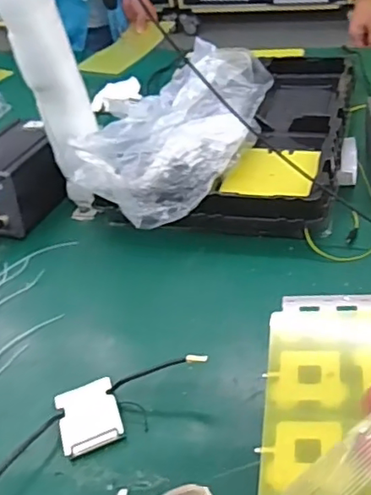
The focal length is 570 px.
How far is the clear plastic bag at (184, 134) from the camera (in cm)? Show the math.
Edge pixels: (93, 194), (257, 59)
Actual span ≈ 30.4 cm
Apparent span = √((257 - 93)² + (194 - 59)²) = 212 px
Distance from the camera = focal length × actual span / apparent span = 570 × 30.4 / 212 = 81.7 cm
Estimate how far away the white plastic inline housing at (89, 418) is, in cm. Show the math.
Edge pixels: (78, 387), (96, 449)
Actual span ≈ 7.1 cm
Apparent span = √((96 - 78)² + (449 - 387)²) = 65 px
Distance from the camera = focal length × actual span / apparent span = 570 × 7.1 / 65 = 62.3 cm
